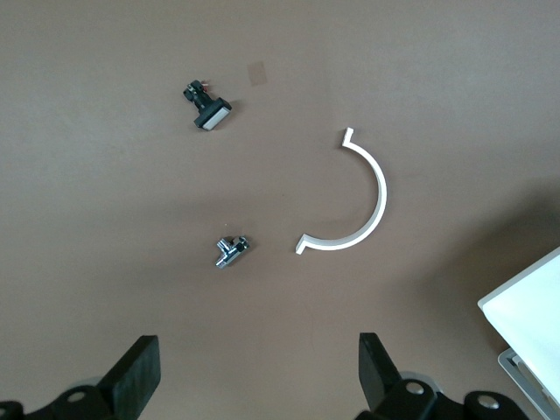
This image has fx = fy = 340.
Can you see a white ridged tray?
no

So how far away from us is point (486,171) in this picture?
47.3 centimetres

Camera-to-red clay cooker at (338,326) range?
The camera can't see the red clay cooker from here.

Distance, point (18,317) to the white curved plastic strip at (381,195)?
64.7 centimetres

